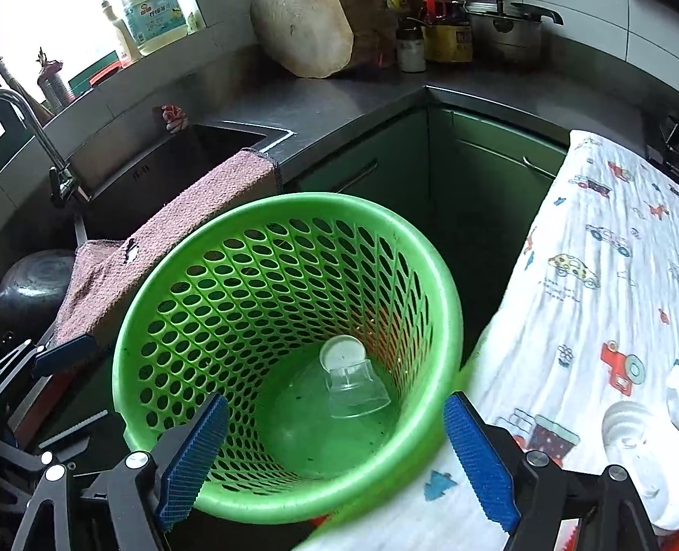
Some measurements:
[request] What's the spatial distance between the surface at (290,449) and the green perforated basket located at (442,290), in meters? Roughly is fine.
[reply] about 0.31 meters
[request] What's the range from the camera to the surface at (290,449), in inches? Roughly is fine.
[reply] about 15 inches
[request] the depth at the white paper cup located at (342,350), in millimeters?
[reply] about 365 millimeters
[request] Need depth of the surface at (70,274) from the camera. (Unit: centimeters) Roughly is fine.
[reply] about 43 centimeters
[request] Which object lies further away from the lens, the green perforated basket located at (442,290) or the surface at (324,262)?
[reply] the surface at (324,262)
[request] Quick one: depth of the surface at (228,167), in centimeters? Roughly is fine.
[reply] about 42 centimeters
